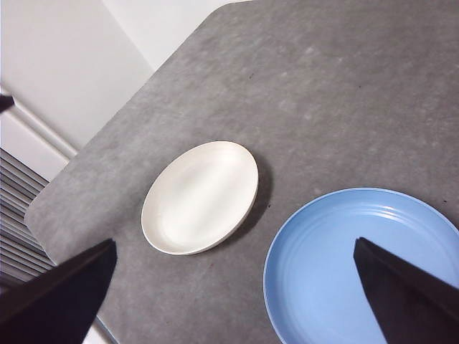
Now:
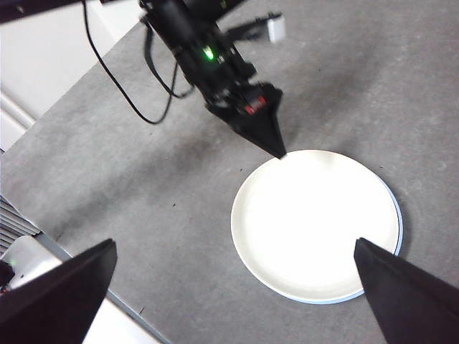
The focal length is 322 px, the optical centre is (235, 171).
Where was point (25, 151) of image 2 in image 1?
[59, 189]
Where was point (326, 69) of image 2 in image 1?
[368, 85]
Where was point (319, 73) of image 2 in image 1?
[359, 90]
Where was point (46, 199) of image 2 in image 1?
[71, 239]
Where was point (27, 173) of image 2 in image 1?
[58, 211]
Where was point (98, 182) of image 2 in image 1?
[121, 221]
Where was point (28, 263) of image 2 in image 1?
hidden
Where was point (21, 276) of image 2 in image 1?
hidden
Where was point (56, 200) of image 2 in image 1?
[80, 240]
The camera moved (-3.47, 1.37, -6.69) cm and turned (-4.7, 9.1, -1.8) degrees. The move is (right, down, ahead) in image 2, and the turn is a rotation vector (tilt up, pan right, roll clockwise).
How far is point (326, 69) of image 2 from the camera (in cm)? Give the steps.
Match in image 1: (368, 85)
Lens distortion: small
Corrected for the turn = (368, 85) rotated by (4.7, -9.1, 1.8) degrees = (317, 65)
Shift in x = 317 - 326 = -9 px, too small to triangulate
Depth by eye ≈ 56.7 cm
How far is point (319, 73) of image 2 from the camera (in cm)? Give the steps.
Match in image 1: (359, 90)
Lens distortion: small
Corrected for the turn = (359, 90) rotated by (4.7, -9.1, 1.8) degrees = (308, 69)
Shift in x = 308 - 319 = -11 px
Pixels from centre = 308 - 235 = 73 px
Depth = (focal length · move right - pixels from centre · move ahead) / shift = (322 · (-3.47) - 73 · (-6.69)) / (-11) = (-1117.34 - (-488.37)) / (-11) = -628.97 / (-11) = 57.2 cm
